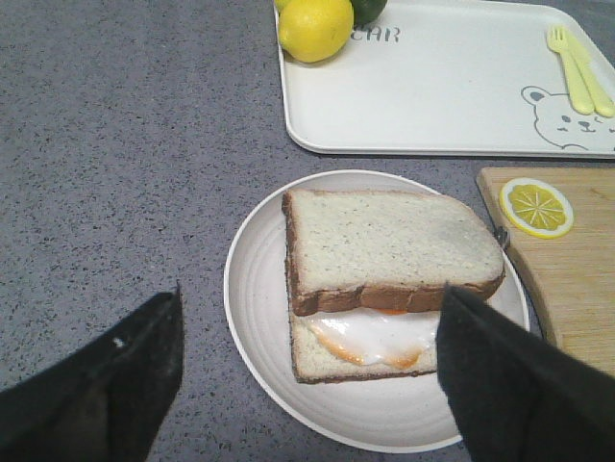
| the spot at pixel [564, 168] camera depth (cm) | 41.8 |
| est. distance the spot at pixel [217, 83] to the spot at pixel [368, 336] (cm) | 28.9 |
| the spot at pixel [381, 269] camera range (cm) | 28.8 |
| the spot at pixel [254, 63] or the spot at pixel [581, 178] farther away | spot at pixel [254, 63] |
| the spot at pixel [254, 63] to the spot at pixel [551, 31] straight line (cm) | 37.5 |
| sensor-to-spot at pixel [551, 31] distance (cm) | 58.5 |
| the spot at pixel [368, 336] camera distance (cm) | 29.2 |
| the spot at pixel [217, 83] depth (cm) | 45.8 |
